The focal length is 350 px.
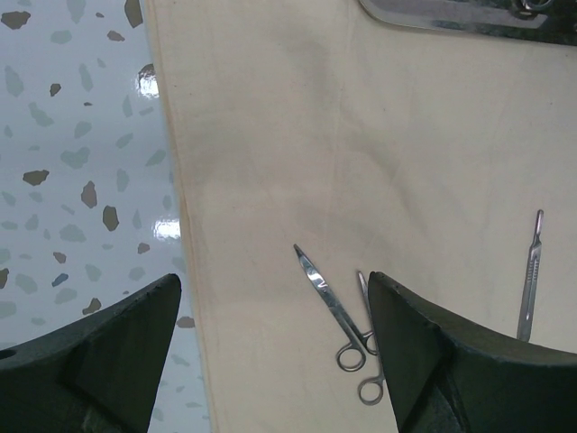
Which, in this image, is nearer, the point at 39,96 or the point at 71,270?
the point at 39,96

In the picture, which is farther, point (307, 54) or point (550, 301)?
point (550, 301)

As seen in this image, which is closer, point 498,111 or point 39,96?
point 39,96

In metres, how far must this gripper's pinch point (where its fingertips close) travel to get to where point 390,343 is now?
0.054

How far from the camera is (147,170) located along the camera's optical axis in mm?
268

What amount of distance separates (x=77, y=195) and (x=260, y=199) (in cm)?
14.1

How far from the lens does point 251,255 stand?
29.1 centimetres

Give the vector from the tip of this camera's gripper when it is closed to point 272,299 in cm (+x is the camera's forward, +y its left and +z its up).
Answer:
(15.5, 1.1, -4.4)

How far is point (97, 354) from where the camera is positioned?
0.082 m

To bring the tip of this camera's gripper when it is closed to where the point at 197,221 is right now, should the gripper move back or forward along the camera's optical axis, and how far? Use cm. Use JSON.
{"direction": "forward", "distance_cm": 13.2}

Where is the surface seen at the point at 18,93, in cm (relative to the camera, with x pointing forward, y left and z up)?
(24.7, 19.6, 9.0)

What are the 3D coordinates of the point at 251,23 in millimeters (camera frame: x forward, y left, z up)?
(246, 31, 138)

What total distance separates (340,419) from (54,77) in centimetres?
37.9

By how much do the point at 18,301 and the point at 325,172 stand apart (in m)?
0.274

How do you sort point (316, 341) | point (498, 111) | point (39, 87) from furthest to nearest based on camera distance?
point (316, 341) > point (498, 111) > point (39, 87)

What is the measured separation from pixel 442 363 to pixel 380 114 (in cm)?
22.5

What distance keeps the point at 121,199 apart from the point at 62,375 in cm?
22.6

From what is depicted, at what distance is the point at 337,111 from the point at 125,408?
0.231 meters

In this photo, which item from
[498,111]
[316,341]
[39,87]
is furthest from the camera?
[316,341]

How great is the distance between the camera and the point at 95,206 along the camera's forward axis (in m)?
0.272

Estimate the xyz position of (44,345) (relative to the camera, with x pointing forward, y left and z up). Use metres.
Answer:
(0.078, 0.056, -0.028)

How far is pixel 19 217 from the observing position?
270mm

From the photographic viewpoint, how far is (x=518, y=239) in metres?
0.307

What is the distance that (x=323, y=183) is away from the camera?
280 mm

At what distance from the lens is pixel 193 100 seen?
25.7 cm

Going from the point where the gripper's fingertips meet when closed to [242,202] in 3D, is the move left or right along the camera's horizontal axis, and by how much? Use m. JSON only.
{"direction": "left", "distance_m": 0.033}

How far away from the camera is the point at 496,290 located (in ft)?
1.044
